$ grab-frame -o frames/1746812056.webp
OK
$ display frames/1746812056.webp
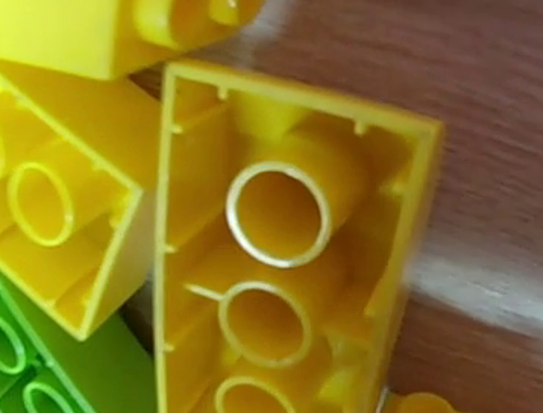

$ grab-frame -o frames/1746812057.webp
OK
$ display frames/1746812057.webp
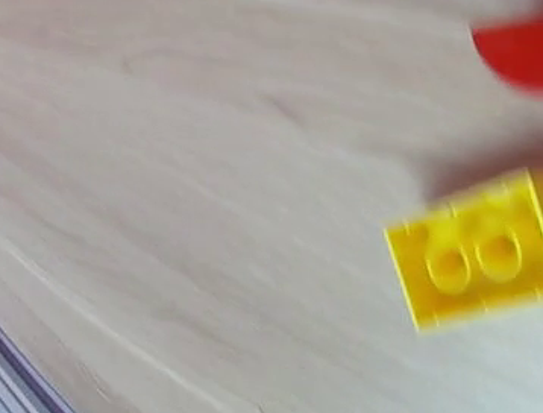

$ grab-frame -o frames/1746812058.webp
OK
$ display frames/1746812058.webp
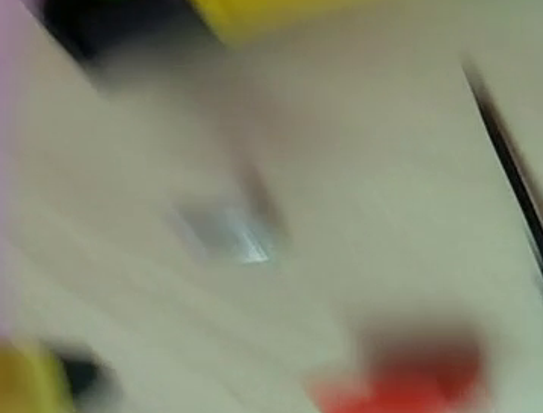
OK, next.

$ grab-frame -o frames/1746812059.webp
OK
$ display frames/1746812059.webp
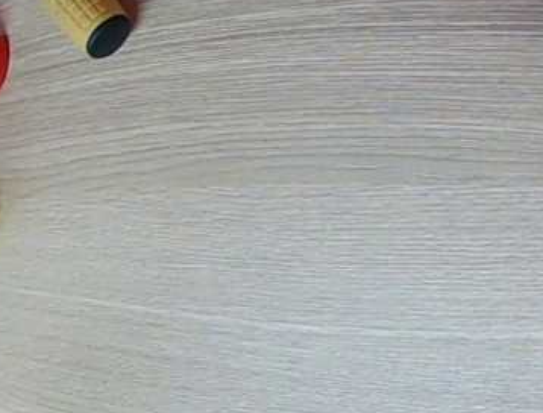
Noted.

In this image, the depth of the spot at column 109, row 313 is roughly 26.0 centimetres.
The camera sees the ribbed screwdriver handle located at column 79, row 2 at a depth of 20.9 centimetres.
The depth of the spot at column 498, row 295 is 18.6 centimetres.
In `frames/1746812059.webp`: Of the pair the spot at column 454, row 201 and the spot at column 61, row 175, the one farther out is the spot at column 61, row 175.
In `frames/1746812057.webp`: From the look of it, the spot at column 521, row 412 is 18.1 centimetres from the camera.
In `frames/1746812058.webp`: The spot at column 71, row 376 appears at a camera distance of 21.8 centimetres.
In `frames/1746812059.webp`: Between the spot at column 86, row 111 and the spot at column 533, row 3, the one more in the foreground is the spot at column 533, row 3.
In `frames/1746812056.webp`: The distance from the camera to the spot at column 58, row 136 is 9.0 centimetres.
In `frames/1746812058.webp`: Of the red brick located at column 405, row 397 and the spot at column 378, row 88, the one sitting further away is the spot at column 378, row 88.
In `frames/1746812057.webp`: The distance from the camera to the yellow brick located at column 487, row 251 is 16.0 centimetres.
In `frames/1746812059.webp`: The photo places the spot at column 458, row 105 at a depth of 18.0 centimetres.
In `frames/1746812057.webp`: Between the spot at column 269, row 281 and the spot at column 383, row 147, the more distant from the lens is the spot at column 269, row 281.
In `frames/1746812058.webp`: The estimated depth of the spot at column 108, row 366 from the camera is 43.3 centimetres.
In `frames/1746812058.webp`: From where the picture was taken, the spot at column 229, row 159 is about 33.1 centimetres away.
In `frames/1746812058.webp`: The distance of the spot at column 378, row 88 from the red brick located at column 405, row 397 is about 12.6 centimetres.
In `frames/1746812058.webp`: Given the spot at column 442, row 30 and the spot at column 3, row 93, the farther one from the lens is the spot at column 3, row 93.
